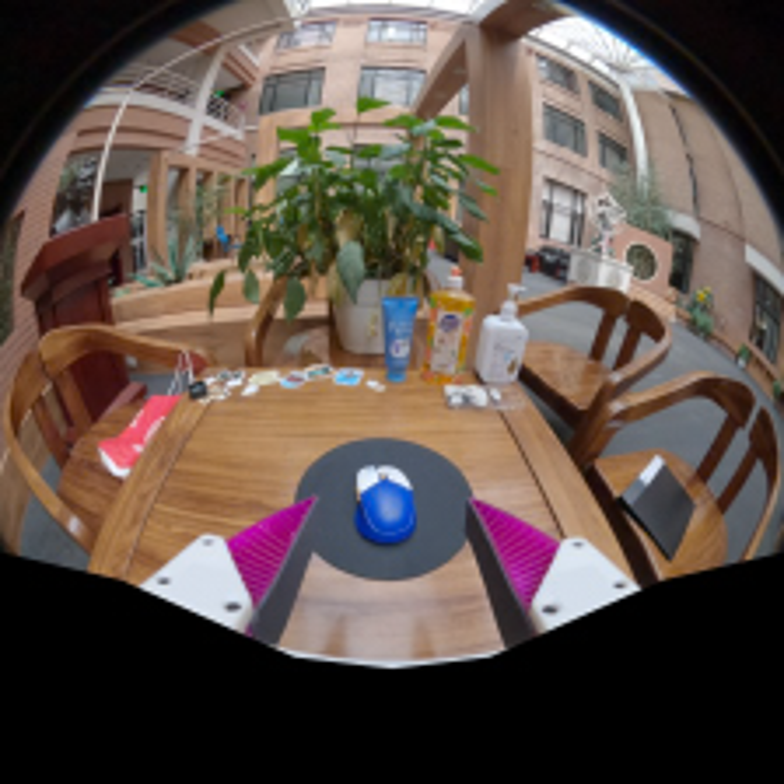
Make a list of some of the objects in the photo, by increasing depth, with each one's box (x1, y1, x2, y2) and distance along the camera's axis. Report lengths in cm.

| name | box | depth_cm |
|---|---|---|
| round black mouse pad | [298, 438, 472, 581] | 36.0 |
| blue squeeze tube | [382, 298, 420, 382] | 51.7 |
| orange dish soap bottle | [424, 266, 476, 385] | 52.0 |
| white pump bottle | [476, 284, 528, 382] | 54.5 |
| small colourful sticker | [280, 371, 308, 388] | 56.9 |
| small colourful sticker | [332, 368, 364, 385] | 59.1 |
| wooden chair | [518, 287, 672, 438] | 96.8 |

